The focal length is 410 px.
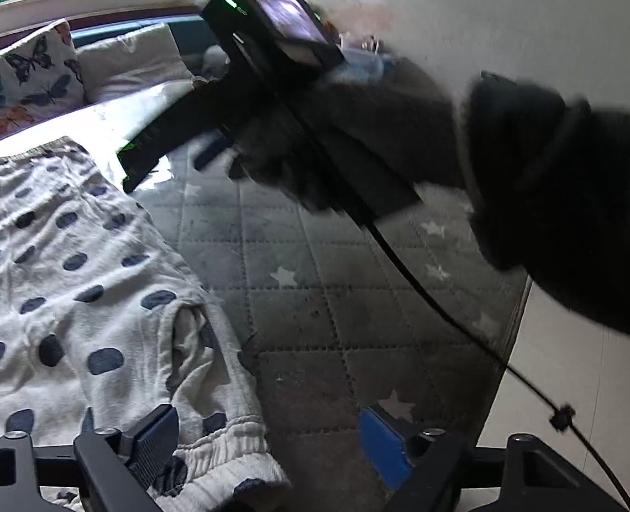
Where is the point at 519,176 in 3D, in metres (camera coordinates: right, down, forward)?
(0.114, -0.047, 0.208)

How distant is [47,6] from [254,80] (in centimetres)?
275.2

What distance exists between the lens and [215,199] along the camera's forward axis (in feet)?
1.234

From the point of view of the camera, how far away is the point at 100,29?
5.831ft

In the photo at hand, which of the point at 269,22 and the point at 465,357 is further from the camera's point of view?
the point at 465,357

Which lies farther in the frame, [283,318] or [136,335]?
[283,318]

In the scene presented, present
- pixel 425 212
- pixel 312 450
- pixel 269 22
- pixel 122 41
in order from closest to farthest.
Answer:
pixel 312 450 → pixel 269 22 → pixel 425 212 → pixel 122 41

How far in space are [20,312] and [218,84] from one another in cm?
20.5

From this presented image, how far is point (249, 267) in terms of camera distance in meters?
0.300

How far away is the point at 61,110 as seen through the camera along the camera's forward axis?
60.39 inches

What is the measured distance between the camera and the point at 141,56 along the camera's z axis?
5.879 feet

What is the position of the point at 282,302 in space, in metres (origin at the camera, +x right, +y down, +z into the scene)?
(-0.021, 0.031, 0.273)

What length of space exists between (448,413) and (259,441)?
0.115m

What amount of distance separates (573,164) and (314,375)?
0.615 feet

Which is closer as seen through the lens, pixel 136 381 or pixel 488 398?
pixel 136 381

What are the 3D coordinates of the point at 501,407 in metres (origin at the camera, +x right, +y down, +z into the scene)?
(0.119, 0.089, 0.226)

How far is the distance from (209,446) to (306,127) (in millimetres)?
185

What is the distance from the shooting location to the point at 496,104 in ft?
0.668

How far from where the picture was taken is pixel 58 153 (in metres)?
0.444

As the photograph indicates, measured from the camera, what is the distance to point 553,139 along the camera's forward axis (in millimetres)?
187

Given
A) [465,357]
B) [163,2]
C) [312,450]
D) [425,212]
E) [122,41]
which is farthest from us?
[163,2]

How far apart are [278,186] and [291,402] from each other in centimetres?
14.7

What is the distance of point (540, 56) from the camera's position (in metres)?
1.583
